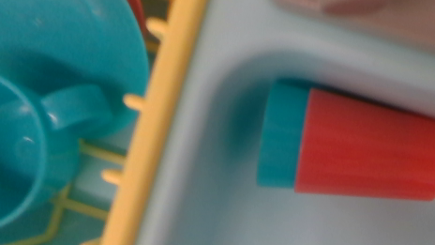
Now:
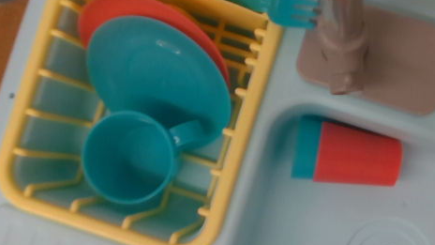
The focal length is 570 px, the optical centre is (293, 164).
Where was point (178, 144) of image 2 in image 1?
[57, 125]
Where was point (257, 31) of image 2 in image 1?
out of view
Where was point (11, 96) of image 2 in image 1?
out of view
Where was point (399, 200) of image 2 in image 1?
out of view
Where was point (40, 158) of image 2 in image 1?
out of view
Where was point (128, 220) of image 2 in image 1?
out of view
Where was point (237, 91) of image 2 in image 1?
[150, 24]
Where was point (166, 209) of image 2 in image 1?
[55, 237]
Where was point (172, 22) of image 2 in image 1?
out of view
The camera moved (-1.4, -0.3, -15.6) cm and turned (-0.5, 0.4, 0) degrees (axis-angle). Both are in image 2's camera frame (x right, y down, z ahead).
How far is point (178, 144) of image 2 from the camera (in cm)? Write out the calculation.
Match in image 1: (57, 125)
Lens distortion: small
With the camera's turn undone = (57, 125) rotated by (0.5, -0.4, 0) degrees = (52, 120)
Disparity in x = 52 - 178 = -126 px
Pixels from centre = 52 - 293 = -241 px
Depth = (focal length · move right - pixels from centre · move ahead) / disparity = (570 · (-1.4) - (-241) · (-15.6)) / (-126) = (-798 - 3759.6) / (-126) = -4557.6 / (-126) = 36.2 cm
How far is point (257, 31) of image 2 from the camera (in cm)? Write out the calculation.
Match in image 1: out of view, so can't triangulate
Depth ≈ 33.6 cm
